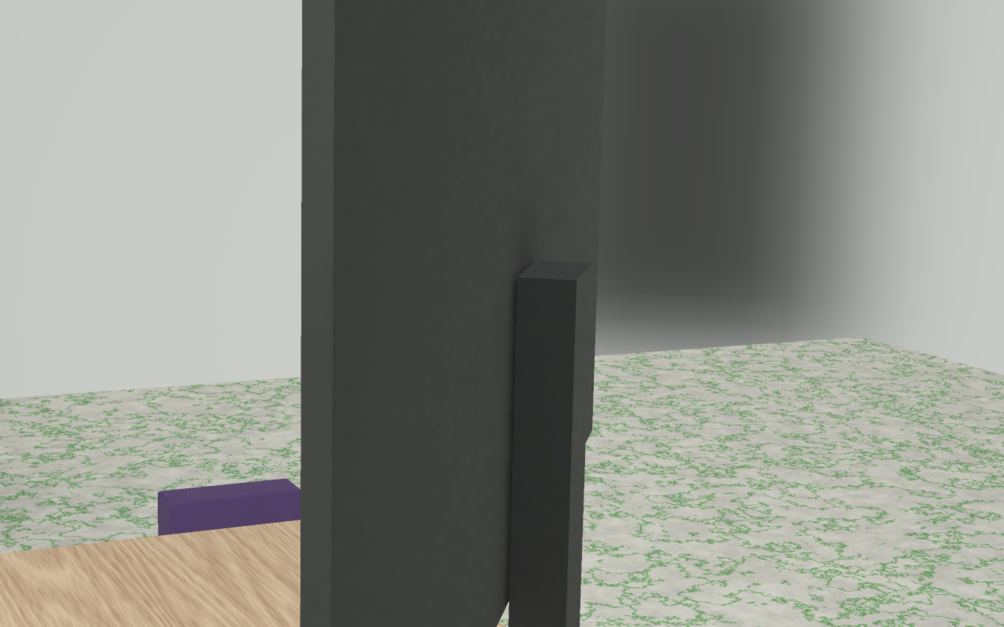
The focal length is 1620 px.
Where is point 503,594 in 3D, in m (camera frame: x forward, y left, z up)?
(0.691, -0.001, -0.120)

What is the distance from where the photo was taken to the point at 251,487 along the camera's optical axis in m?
2.842

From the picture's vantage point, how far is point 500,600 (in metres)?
0.681

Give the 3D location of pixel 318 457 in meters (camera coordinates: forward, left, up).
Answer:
(0.400, 0.045, -0.036)

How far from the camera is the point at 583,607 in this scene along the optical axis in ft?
11.048

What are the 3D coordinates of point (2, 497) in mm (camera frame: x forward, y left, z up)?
(4067, 1256, -463)

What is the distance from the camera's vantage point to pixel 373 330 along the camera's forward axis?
0.436 metres

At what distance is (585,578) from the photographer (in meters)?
3.551

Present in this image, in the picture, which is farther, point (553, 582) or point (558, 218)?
point (558, 218)

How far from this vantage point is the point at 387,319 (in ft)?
1.479

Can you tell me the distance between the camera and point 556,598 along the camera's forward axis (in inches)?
27.26

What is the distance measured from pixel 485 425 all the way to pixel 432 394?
107 mm

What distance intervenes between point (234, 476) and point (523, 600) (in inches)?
145.79

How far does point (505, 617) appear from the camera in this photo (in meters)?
3.301

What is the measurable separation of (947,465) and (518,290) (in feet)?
13.596

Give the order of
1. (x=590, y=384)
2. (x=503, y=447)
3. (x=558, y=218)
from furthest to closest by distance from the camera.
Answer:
1. (x=590, y=384)
2. (x=558, y=218)
3. (x=503, y=447)

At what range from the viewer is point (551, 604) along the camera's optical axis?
69.3 centimetres

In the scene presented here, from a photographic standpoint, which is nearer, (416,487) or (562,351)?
(416,487)

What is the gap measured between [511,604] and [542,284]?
0.140 metres

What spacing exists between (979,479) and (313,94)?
4327mm

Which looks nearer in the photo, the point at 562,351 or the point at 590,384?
the point at 562,351

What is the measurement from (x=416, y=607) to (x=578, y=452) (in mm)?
210

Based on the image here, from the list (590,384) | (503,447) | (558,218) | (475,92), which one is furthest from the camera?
(590,384)
